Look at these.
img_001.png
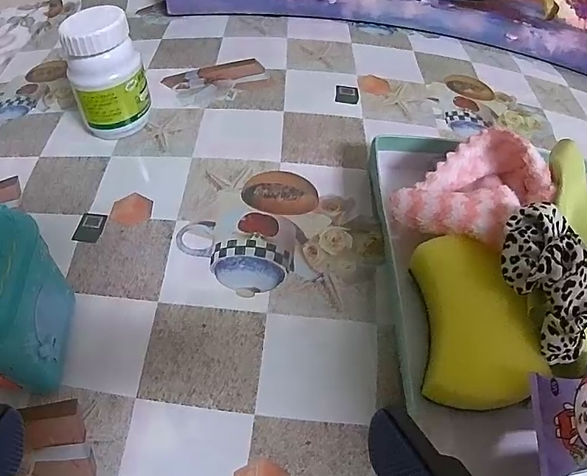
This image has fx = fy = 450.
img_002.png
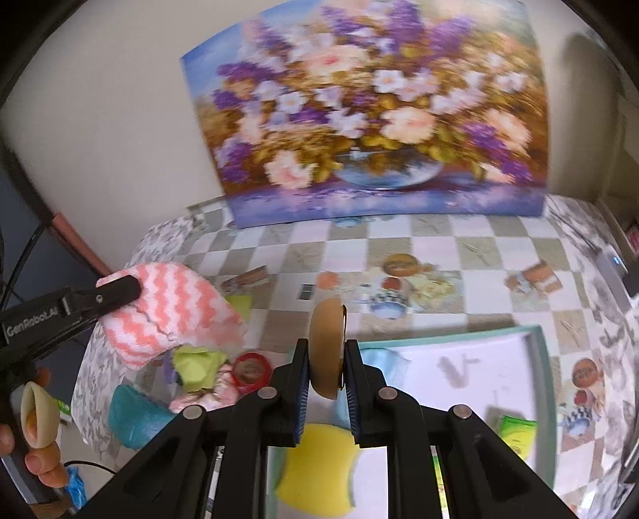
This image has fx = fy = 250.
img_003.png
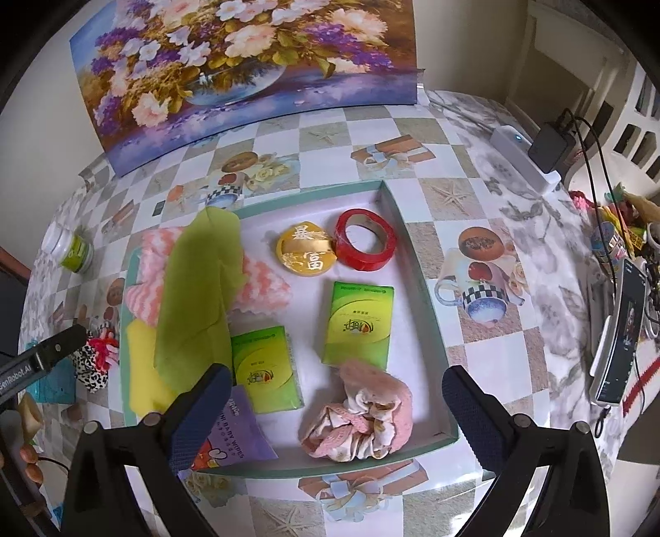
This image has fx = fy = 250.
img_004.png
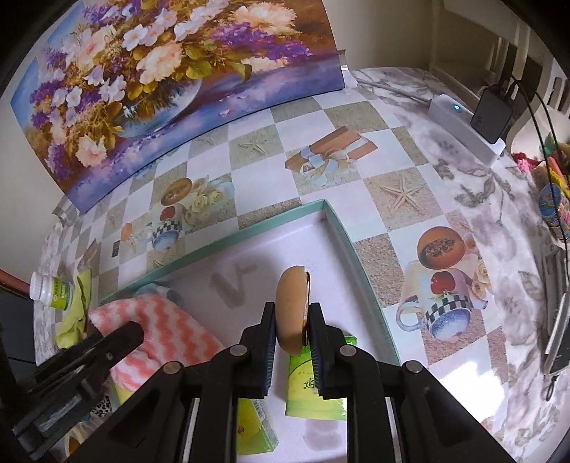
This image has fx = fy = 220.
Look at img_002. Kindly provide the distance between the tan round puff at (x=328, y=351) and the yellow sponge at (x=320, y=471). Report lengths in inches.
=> 6.5 inches.
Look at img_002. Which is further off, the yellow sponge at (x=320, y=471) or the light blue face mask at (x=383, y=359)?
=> The light blue face mask.
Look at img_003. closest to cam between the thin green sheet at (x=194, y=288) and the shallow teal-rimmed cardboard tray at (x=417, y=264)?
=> The thin green sheet.
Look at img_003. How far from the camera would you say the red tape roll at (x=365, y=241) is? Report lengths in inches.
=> 9.1 inches.
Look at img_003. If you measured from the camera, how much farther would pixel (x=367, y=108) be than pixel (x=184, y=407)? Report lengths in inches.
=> 9.5 inches.
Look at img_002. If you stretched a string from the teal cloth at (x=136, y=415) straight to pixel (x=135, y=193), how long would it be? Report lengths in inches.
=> 28.3 inches.
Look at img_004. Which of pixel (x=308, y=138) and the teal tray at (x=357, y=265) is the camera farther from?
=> Pixel (x=308, y=138).
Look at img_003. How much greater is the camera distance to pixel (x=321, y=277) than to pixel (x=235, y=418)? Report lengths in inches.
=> 2.6 inches.
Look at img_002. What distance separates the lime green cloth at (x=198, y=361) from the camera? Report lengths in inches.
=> 11.4 inches.
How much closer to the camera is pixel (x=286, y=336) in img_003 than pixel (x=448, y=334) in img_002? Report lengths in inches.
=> 2.6 inches.
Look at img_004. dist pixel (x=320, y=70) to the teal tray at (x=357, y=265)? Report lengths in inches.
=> 11.0 inches.
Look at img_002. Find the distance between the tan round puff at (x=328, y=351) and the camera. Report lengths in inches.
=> 3.8 inches.
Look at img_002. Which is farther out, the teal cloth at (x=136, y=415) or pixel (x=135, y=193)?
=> Pixel (x=135, y=193).
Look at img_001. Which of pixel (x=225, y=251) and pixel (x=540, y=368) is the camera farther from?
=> Pixel (x=225, y=251).
